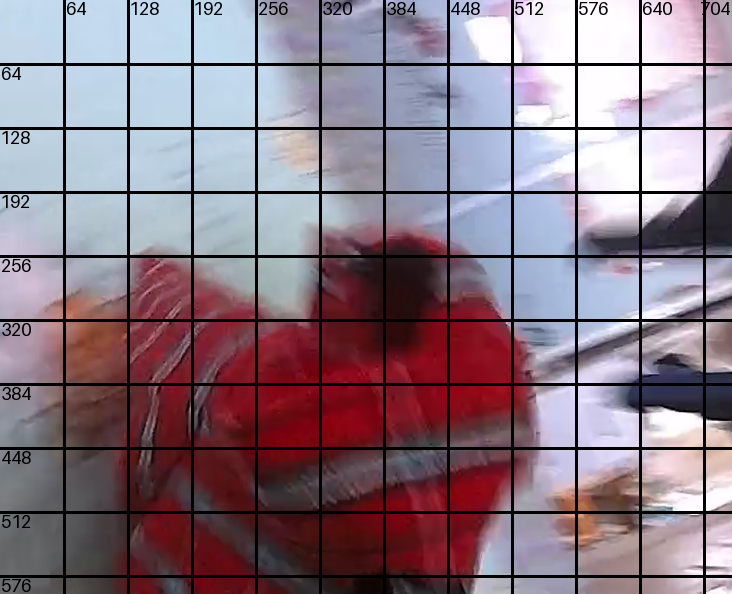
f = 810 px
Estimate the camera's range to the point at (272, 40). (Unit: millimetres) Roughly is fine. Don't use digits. Eight hundred eighty-six millimetres
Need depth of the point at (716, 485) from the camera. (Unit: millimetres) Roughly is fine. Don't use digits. Two thousand nine hundred forty-four millimetres
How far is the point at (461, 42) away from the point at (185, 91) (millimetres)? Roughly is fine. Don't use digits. One thousand seven hundred eighty-nine millimetres
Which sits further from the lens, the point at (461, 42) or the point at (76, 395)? The point at (461, 42)
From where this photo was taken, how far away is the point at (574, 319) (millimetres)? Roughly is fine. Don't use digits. Two thousand three hundred sixty-three millimetres
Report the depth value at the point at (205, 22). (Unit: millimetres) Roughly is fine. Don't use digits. Six hundred seventy-five millimetres
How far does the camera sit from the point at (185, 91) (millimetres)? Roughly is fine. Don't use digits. Five hundred seventy-eight millimetres
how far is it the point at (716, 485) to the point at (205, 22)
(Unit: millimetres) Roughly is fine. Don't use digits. Two thousand nine hundred five millimetres
